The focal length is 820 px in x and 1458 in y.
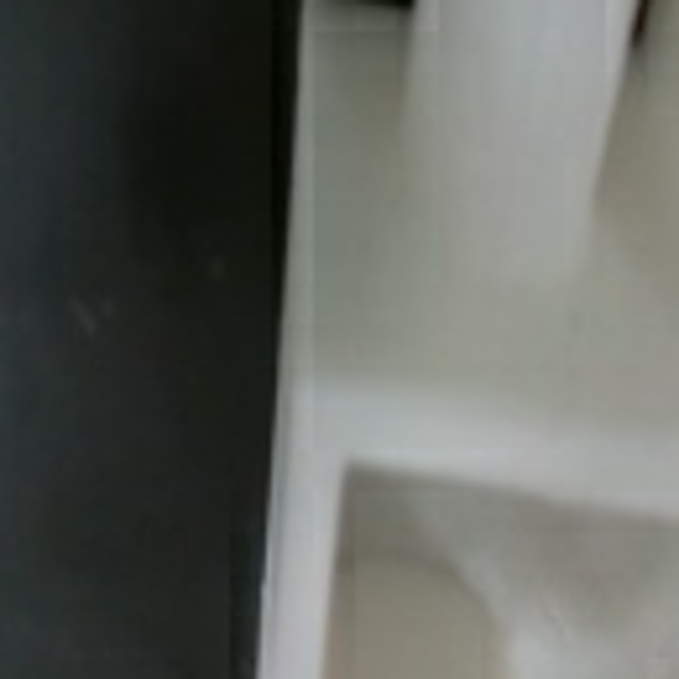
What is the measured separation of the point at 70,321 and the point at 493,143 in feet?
0.154

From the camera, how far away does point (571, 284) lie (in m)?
0.086

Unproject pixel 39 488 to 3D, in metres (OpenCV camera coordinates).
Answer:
(-0.037, 0.010, 0.100)

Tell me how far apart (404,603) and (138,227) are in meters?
0.040

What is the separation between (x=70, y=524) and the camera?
0.103 m

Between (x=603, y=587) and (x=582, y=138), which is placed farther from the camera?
(x=603, y=587)

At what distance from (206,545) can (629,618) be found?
53 mm

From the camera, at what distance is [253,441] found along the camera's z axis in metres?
0.098

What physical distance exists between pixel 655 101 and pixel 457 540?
37mm

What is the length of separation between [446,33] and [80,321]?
0.143 ft

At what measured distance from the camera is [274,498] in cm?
10.1

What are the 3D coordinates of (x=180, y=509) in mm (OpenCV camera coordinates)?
(-20, 12, 102)

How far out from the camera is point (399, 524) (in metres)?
0.100

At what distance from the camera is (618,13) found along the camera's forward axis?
2.99 inches

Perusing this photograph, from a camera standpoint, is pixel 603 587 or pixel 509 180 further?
pixel 603 587

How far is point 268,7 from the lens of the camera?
0.252ft

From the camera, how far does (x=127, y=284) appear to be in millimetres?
89

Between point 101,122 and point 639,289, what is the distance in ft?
0.182

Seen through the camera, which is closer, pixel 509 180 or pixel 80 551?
pixel 509 180

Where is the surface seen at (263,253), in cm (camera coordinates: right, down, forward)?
(-0.8, -0.5, 8.7)

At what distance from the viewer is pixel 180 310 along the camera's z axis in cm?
9.0
